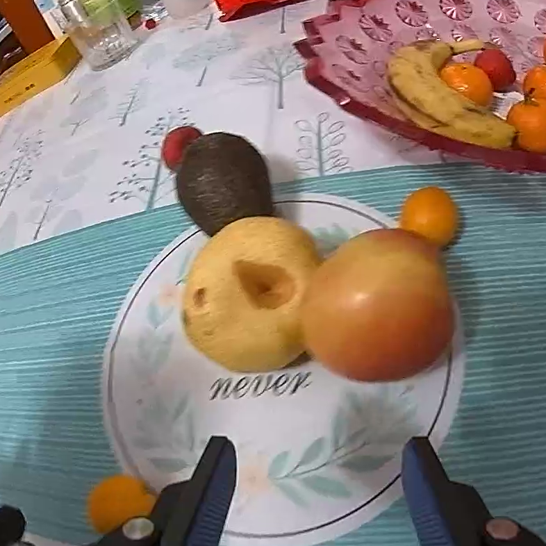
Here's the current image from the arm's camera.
To grasp the reddish apple at pixel (378, 313), the gripper must open about 5.8 cm.
From the camera's viewpoint, the farther of the dark avocado at pixel (222, 191) and the reddish apple at pixel (378, 313) is the dark avocado.
The yellow pear at pixel (246, 294) lies at roughly 17.5 cm from the camera.
